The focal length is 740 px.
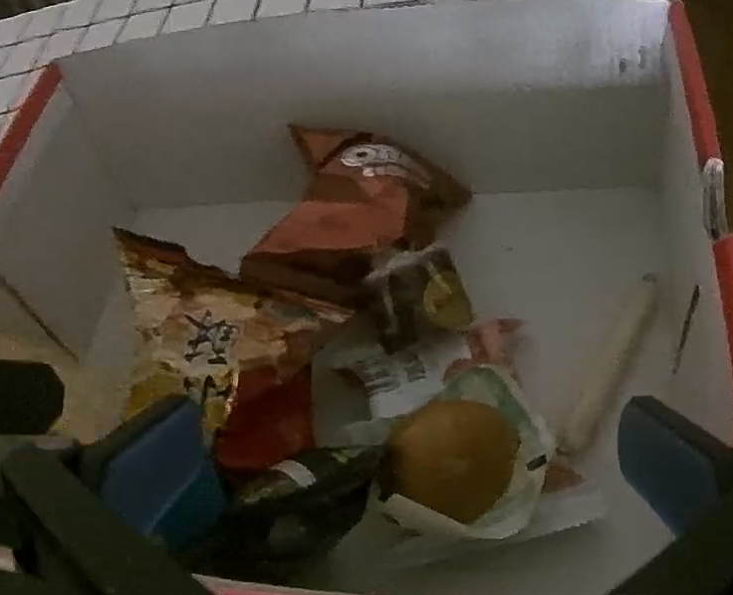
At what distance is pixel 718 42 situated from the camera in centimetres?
144.4

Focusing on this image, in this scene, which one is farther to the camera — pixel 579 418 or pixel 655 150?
pixel 655 150

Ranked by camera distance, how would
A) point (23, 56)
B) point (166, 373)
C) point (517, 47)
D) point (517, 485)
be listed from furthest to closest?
point (23, 56) > point (517, 47) > point (166, 373) > point (517, 485)

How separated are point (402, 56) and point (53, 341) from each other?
203 mm

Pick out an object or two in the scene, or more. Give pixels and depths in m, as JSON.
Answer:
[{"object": "wrapped round bun", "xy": [460, 461], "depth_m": 0.225}, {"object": "brown-orange bag", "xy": [370, 202], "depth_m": 0.288}]

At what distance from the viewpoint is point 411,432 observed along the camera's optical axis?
233 mm

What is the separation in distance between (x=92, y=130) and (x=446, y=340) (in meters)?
0.210

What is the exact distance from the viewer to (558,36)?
0.272m

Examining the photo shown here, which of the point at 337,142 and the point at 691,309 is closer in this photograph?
the point at 691,309

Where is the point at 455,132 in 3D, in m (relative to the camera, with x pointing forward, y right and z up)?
(0.324, 0.039, 0.073)

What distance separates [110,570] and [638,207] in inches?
12.06

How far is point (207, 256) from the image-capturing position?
371 millimetres

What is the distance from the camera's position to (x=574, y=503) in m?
0.238

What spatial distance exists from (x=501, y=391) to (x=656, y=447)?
0.428 ft

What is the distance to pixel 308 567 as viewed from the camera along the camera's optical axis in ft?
0.870

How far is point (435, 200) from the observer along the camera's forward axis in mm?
316

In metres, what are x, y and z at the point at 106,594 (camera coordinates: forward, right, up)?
(0.062, -0.024, -0.028)

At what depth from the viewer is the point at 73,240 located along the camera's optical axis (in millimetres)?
340
